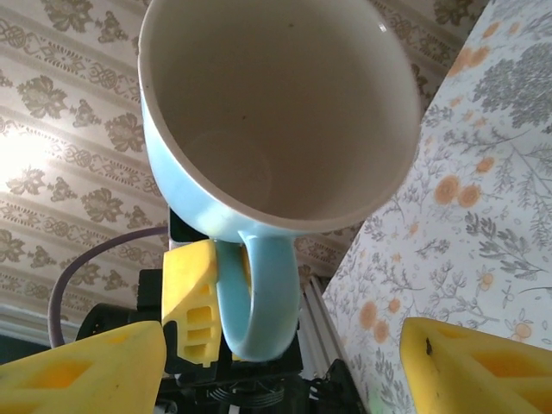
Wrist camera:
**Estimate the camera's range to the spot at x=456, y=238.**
About 38.1 centimetres

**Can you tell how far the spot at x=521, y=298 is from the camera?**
About 28.8 centimetres

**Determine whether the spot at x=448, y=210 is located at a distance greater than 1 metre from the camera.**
Nope

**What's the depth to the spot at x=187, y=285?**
About 13.8 centimetres

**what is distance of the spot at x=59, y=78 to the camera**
About 52.7 centimetres

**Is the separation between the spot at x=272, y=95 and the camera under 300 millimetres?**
Yep

